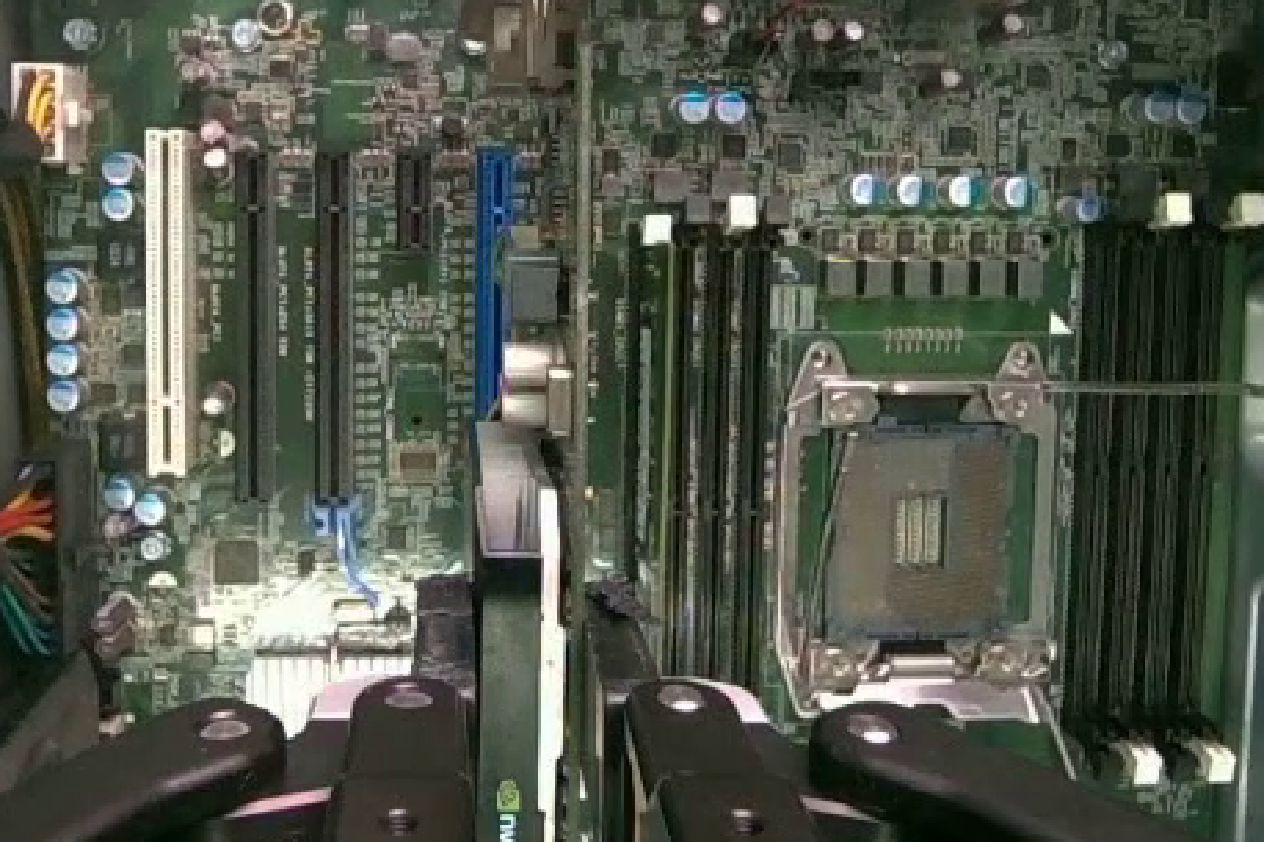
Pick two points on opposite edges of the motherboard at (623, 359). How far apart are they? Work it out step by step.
Actual size: about 30.4 cm
Opposite edges: (47, 332), (1219, 387)
Apparent size = sqrt((1219 - 47)^2 + (387 - 332)^2) = 1173 px
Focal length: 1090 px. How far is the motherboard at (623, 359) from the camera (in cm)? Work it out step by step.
Depth = focal length * actual size / apparent size = 1090 * 30.4 / 1173 = 28.2 cm
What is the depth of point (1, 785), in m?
0.21
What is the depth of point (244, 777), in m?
0.10
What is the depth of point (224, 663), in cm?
28.4
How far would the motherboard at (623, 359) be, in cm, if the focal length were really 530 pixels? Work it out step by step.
Depth = focal length * actual size / apparent size = 530 * 30.4 / 1173 = 13.7 cm
